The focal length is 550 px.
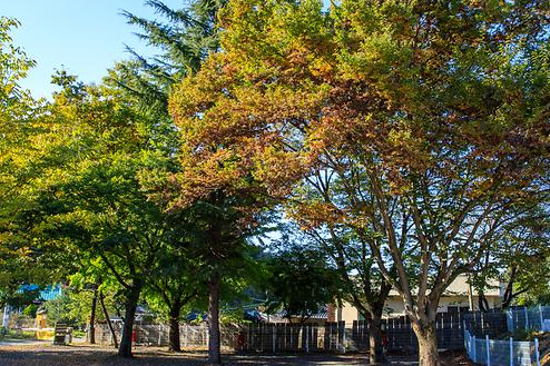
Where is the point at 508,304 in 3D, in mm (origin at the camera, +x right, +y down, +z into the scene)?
(13475, 7013, 31313)

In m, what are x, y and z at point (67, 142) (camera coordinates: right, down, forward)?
(-4.74, -0.92, 13.01)

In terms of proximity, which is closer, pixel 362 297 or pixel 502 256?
pixel 502 256

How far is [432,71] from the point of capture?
1283 cm

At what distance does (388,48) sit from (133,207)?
1273cm

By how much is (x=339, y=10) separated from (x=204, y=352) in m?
22.5

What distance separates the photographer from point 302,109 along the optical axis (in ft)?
40.5

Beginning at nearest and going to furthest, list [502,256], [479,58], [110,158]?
1. [479,58]
2. [502,256]
3. [110,158]

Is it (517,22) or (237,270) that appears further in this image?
(237,270)

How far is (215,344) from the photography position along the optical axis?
69.2ft

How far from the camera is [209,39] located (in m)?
20.1

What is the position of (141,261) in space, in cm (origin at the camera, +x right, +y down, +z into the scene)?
(-554, 330, 2364)

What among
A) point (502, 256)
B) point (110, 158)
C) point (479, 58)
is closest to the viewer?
point (479, 58)

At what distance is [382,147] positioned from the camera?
1230cm

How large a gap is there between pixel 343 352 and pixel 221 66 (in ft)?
65.0

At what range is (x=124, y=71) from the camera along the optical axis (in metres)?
23.1

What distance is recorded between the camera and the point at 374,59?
1099 cm

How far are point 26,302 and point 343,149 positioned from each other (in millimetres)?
22808

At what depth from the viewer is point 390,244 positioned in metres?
15.5

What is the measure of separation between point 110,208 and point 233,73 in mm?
9405

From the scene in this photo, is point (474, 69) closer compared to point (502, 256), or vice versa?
point (474, 69)

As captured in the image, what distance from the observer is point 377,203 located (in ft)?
53.8

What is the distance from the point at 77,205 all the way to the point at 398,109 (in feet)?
41.8
